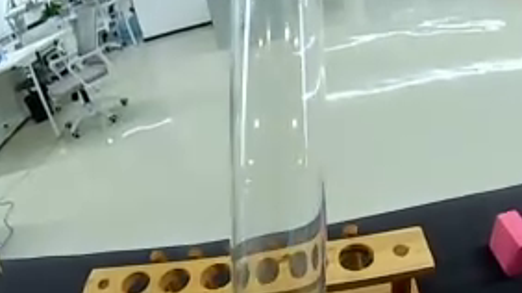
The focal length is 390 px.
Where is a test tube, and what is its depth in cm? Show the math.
Position in the image: (280, 214)
Opposite edges: (234, 267), (323, 267)
Span in the image = 323 - 234 = 89 px
Physical span ≈ 2.1 cm
Depth = focal length × physical span / span in the image = 390 × 2.1 / 89 = 9.2 cm
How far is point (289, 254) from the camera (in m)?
0.089
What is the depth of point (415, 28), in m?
3.372
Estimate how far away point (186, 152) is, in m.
2.242
